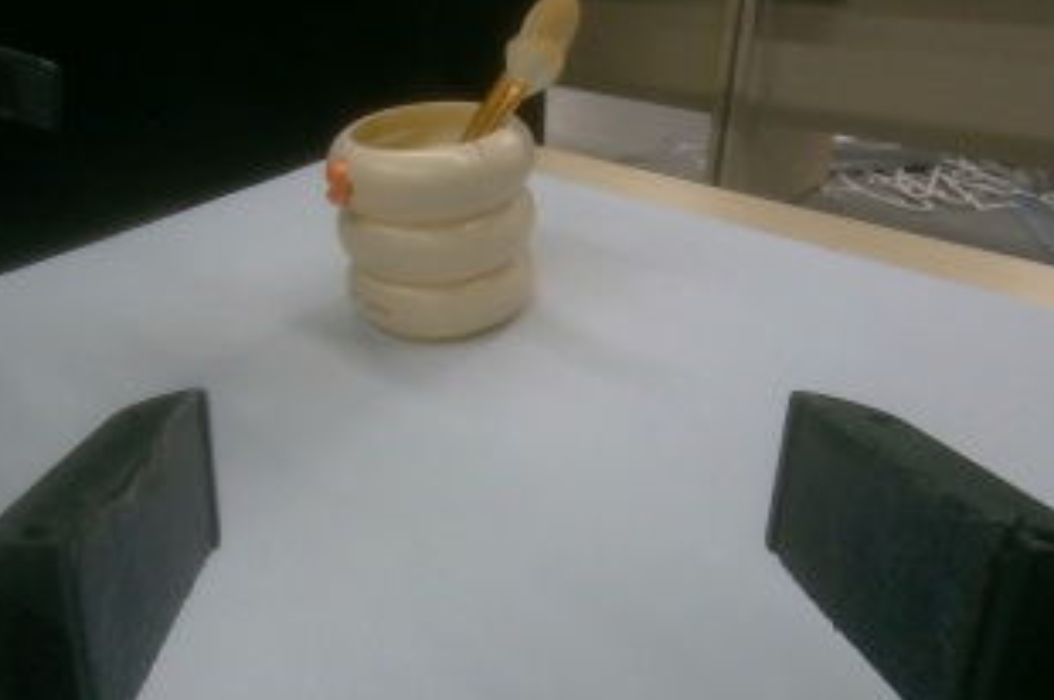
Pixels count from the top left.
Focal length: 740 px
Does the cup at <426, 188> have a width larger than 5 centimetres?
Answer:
Yes
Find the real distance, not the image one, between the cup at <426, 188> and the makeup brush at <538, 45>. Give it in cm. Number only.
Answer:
8.3
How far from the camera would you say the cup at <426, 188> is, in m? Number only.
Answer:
0.330
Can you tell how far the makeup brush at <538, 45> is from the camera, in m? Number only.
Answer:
0.333
